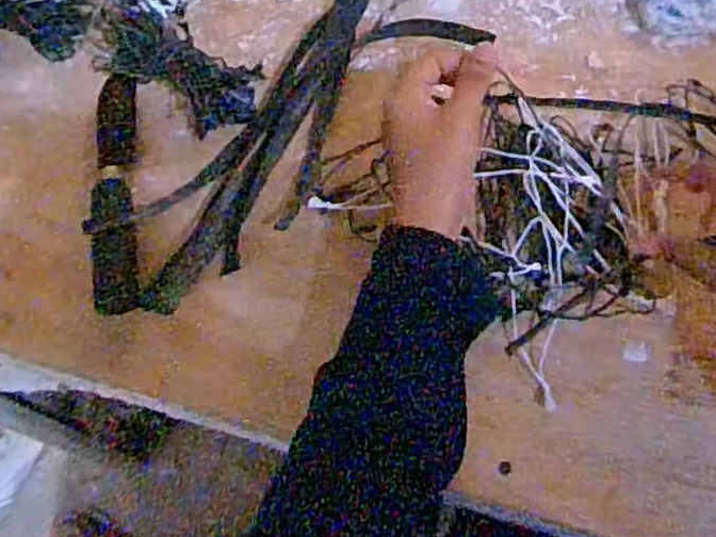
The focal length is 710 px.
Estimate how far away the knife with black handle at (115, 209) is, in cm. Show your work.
Edge pixels: (108, 76), (113, 315)
Physical size ≈ 16.7 cm
Size in the image = √((113 - 108)² + (315 - 76)²) = 239 px
Depth = focal length × physical size / size in the image = 710 × 16.7 / 239 = 49.6 cm
